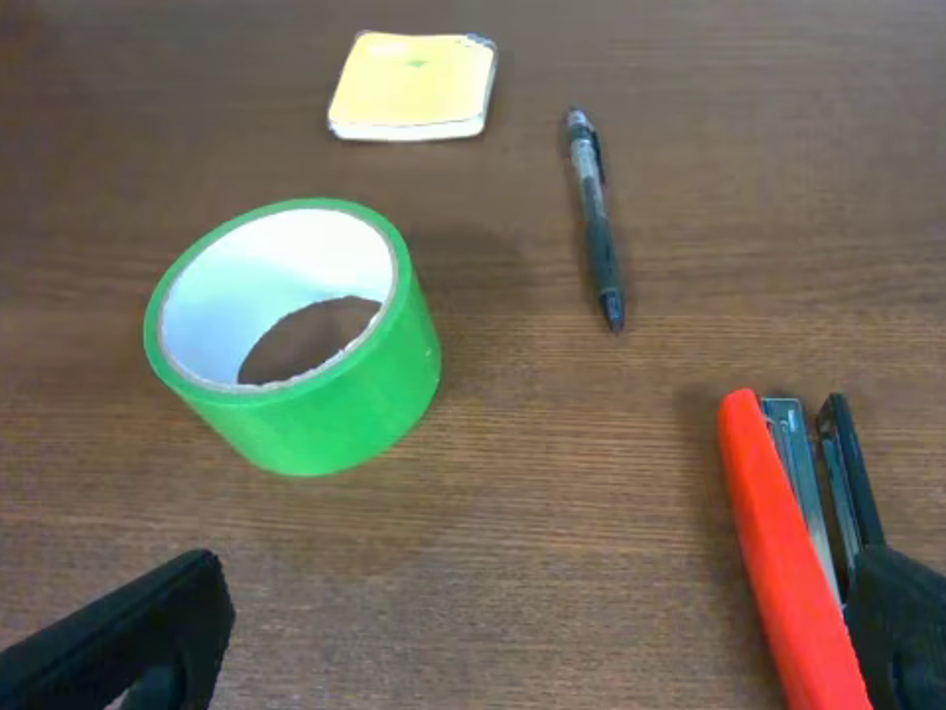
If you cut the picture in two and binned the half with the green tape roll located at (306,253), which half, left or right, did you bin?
Left
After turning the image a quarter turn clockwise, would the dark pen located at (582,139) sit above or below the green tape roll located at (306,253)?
Below
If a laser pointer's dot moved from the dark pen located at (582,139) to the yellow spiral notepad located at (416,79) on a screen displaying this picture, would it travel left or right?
Left
